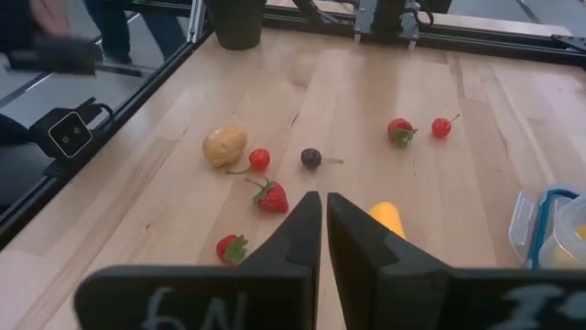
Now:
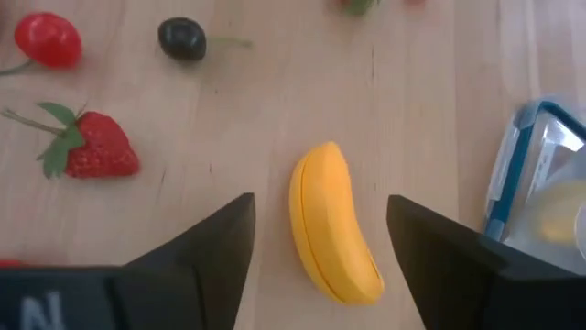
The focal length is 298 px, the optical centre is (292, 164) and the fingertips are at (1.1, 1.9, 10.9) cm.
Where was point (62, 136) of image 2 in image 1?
[263, 189]
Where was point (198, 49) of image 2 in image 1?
[317, 161]
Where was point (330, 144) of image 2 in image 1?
[386, 202]
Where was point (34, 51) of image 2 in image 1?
[254, 163]
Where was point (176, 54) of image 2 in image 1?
[308, 163]
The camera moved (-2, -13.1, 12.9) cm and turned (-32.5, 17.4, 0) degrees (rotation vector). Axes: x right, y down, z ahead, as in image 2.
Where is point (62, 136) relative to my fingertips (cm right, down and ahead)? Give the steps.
Same point in image 1: (263, 189)
Lens distortion: small
Without the rotation = (263, 189) rotated by (32.5, -17.4, 0) degrees = (152, 0)
Disparity in y = 0 - 136 = -136 px
Pixels from centre = 0 - 164 = -164 px
Depth = (focal length * move down - pixels from centre * move ahead) / disparity = (298 * (-13.1) - (-164) * 12.9) / (-136) = (-3903.8 - (-2115.6)) / (-136) = -1788.2 / (-136) = 13.1 cm
Right of the camera ≈ -10.3 cm
Down from the camera ≈ -1.2 cm
From the fingertips = (right, down, depth) - fingertips = (-10.3, -1.2, 13.1) - (1.1, 1.9, 10.9) = (-11.4, -3.1, 2.2) cm
Would the fingertips close on that exact spot? no
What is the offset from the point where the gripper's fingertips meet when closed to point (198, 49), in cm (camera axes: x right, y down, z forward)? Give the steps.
Same point in image 1: (317, 161)
Lens distortion: small
Without the rotation = (317, 161) rotated by (32.5, -17.4, 0) degrees = (218, -34)
Disparity in y = -34 - 49 = -83 px
Pixels from centre = -34 - 164 = -198 px
Depth = (focal length * move down - pixels from centre * move ahead) / disparity = (298 * (-13.1) - (-198) * 12.9) / (-83) = (-3903.8 - (-2554.2)) / (-83) = -1349.6 / (-83) = 16.3 cm
Right of the camera = (x - centre x) * depth / focal length = (198 - 292) * 16.3 / 298 = -5.1 cm
Down from the camera = (y - centre y) * depth / focal length = (49 - 164) * 16.3 / 298 = -6.3 cm
From the fingertips = (right, down, depth) - fingertips = (-5.1, -6.3, 16.3) - (1.1, 1.9, 10.9) = (-6.2, -8.2, 5.4) cm
Would the fingertips close on that exact spot? no
